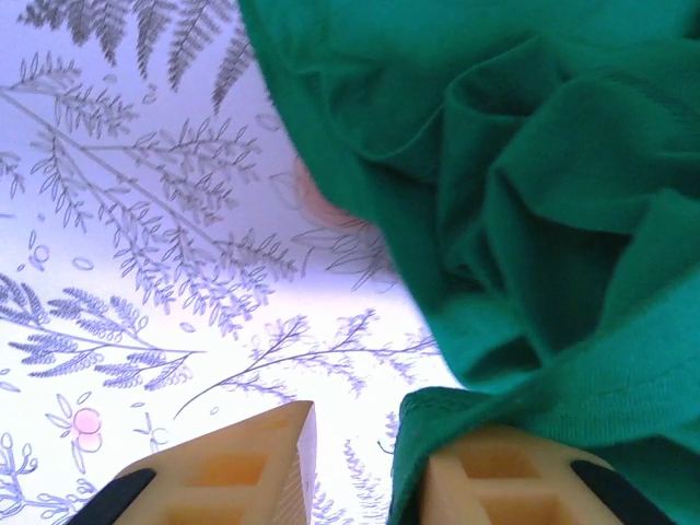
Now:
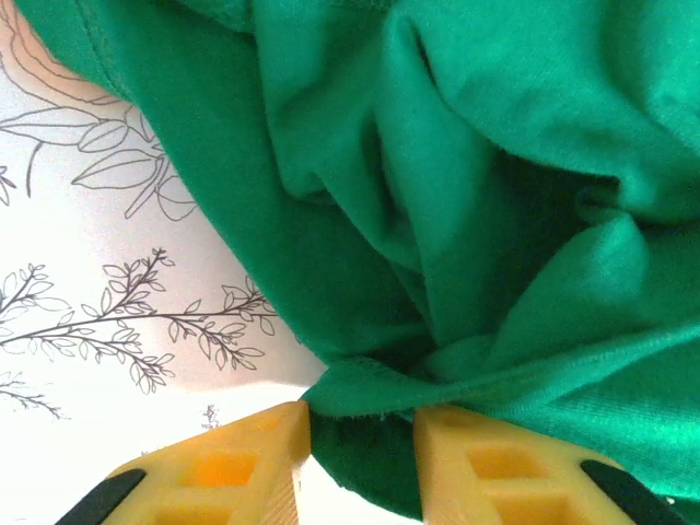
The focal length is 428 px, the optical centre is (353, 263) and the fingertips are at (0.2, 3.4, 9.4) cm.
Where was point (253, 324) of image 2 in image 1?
[422, 359]
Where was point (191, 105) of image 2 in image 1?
[401, 223]
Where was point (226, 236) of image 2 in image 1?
[413, 303]
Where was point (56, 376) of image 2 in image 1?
[304, 384]
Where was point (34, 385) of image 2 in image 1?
[290, 389]
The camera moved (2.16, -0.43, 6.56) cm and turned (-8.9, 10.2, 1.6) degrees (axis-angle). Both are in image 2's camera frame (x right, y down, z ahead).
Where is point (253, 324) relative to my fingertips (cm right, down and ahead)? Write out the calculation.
In image 1: (422, 359)
Lens distortion: small
Without the rotation = (422, 359) rotated by (8.9, -10.2, -1.6) degrees = (346, 289)
Shift in x = 346 - 253 = 93 px
Pixels from centre = 346 - 353 = -7 px
Depth = (focal length × move right - pixels from centre × move ahead) / shift = (428 × 2.16 - (-7) × 6.56) / 93 = (924.48 - (-45.92)) / 93 = 970.4 / 93 = 10.4 cm
Right of the camera = (x - centre x) × depth / focal length = (253 - 353) × 10.4 / 428 = -2.4 cm
Down from the camera = (y - centre y) × depth / focal length = (324 - 263) × 10.4 / 428 = 1.5 cm
Offset = (right, down, depth) - fingertips = (-2.4, 1.5, 10.4) - (0.2, 3.4, 9.4) = (-2.6, -1.9, 1.0) cm
Is that point where the fingertips would close? no
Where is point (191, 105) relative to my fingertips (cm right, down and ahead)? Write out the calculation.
In image 1: (401, 223)
Lens distortion: small
Without the rotation = (401, 223) rotated by (8.9, -10.2, -1.6) degrees = (323, 154)
Shift in x = 323 - 191 = 132 px
Pixels from centre = 323 - 353 = -30 px
Depth = (focal length × move right - pixels from centre × move ahead) / shift = (428 × 2.16 - (-30) × 6.56) / 132 = (924.48 - (-196.8)) / 132 = 1121.28 / 132 = 8.5 cm
Right of the camera = (x - centre x) × depth / focal length = (191 - 353) × 8.5 / 428 = -3.2 cm
Down from the camera = (y - centre y) × depth / focal length = (105 - 263) × 8.5 / 428 = -3.1 cm
Offset = (right, down, depth) - fingertips = (-3.2, -3.1, 8.5) - (0.2, 3.4, 9.4) = (-3.4, -6.5, -0.9) cm
Is that point where the fingertips would close? no
